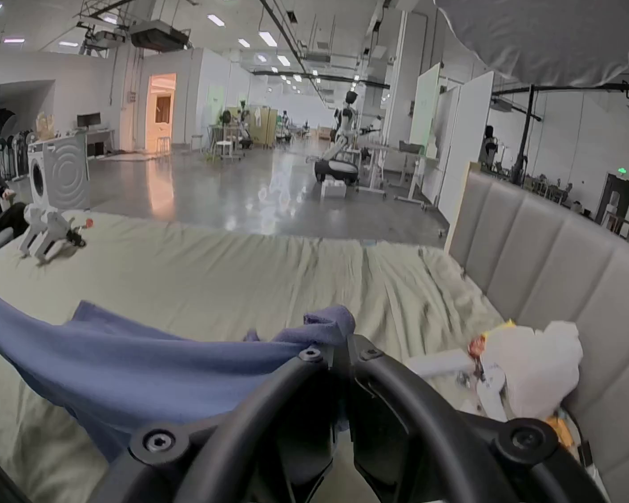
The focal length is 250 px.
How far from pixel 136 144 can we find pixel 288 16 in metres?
5.683

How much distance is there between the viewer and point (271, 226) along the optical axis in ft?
7.838

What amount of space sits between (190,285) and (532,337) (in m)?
0.809

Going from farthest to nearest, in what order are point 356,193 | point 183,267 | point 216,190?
point 356,193, point 216,190, point 183,267

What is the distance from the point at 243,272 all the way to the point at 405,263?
1.732 ft

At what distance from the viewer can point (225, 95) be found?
20.242 ft

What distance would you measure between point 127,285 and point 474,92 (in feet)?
10.377

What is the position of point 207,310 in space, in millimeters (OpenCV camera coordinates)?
(-257, 143, 565)

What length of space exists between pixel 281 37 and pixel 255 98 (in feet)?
6.666

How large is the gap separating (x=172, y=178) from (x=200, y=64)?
3.851 meters

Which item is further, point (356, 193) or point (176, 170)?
point (176, 170)

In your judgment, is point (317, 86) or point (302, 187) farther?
point (317, 86)

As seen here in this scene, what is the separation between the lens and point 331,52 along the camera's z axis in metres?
5.770

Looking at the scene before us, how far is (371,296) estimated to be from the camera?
66.0 centimetres

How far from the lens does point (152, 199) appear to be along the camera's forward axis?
284.6 centimetres

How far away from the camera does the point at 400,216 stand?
2.890m

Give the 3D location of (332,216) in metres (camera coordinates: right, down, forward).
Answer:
(0.198, -0.376, 2.718)

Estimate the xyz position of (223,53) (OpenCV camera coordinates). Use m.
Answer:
(-2.916, -5.730, 5.677)

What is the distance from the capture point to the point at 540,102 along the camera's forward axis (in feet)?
16.371

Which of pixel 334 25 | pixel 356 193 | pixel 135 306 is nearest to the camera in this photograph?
pixel 135 306

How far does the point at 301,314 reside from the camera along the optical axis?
1.932 ft

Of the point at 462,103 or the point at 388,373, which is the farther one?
the point at 462,103

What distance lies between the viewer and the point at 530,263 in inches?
18.52
